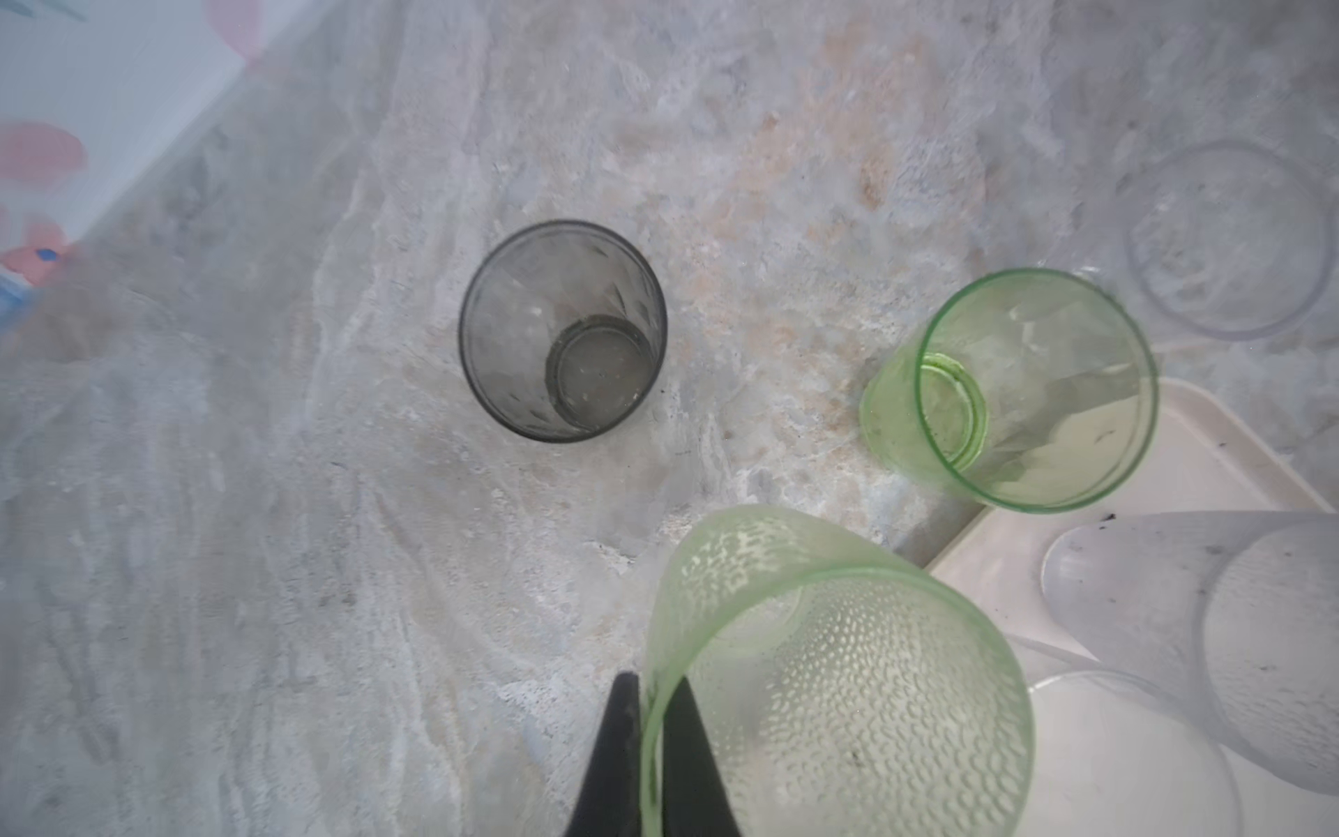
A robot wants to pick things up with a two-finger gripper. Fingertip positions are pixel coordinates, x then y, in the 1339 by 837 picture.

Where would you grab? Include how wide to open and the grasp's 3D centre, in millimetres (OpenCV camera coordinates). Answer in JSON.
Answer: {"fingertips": [[558, 469], [668, 272]], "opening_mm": 88, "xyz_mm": [-19, -22, 192]}

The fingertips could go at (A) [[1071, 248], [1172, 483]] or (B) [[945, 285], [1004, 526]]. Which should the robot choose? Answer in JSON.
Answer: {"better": "B", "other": "slips"}

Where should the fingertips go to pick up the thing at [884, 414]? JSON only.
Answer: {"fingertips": [[948, 282], [1019, 525]]}

